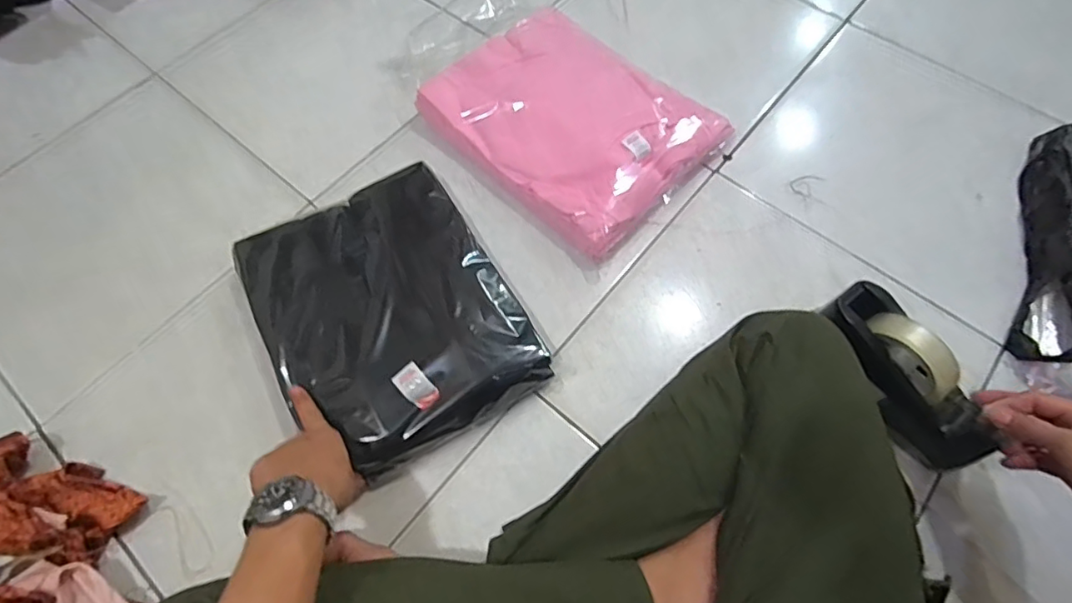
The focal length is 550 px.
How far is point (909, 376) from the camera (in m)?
0.52
